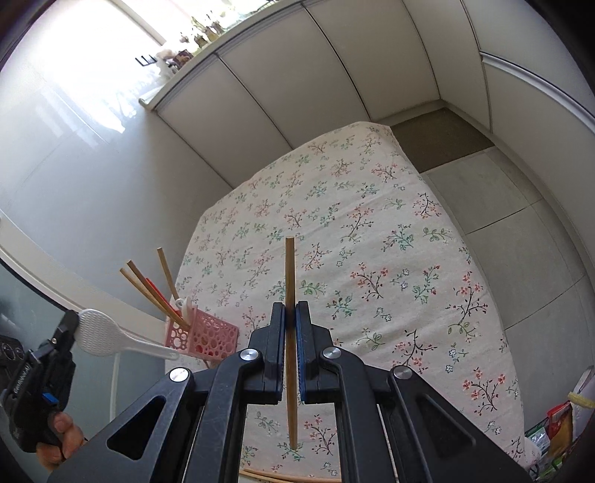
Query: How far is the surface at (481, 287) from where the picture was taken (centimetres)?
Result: 20.7 cm
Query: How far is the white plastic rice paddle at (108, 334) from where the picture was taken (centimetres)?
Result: 16.3 cm
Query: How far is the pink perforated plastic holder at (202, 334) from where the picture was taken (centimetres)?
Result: 30.9 cm
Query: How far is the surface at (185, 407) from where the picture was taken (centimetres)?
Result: 5.1 cm
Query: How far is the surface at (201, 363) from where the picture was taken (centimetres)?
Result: 37.8 cm
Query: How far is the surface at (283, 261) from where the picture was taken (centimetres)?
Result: 41.2 cm
